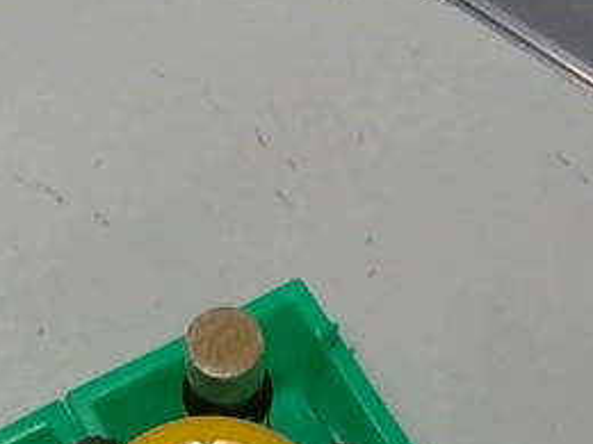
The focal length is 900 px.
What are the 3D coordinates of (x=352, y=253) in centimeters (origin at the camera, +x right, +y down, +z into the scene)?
(3.1, 1.9, 51.1)

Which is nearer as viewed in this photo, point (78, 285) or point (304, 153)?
point (78, 285)

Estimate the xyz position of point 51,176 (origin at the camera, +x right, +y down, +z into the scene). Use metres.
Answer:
(-0.144, -0.026, 0.528)

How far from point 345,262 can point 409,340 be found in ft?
0.189

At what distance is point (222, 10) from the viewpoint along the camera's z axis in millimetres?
603

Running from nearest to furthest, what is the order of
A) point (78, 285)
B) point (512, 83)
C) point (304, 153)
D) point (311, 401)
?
1. point (311, 401)
2. point (78, 285)
3. point (304, 153)
4. point (512, 83)

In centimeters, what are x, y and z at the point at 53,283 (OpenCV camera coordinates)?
(-13.5, 3.4, 49.1)

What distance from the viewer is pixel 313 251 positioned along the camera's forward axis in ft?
1.676

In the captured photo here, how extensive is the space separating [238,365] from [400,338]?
19.4 centimetres

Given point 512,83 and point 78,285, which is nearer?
point 78,285

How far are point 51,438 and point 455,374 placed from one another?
217 mm

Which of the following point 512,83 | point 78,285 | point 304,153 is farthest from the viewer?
point 512,83

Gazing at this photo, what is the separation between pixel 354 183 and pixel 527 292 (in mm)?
118

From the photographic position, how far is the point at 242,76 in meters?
0.575

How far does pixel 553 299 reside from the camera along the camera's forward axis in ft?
1.649

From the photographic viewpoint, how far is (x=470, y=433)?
18.05 inches

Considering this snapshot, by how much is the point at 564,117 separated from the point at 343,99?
13.6cm

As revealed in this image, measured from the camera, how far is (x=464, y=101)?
1.878 ft

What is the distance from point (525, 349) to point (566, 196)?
10.4 centimetres

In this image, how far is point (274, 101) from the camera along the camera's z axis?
0.565 meters

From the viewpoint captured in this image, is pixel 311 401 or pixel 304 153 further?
pixel 304 153

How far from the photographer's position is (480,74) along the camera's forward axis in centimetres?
58.4

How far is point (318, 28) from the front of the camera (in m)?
0.598
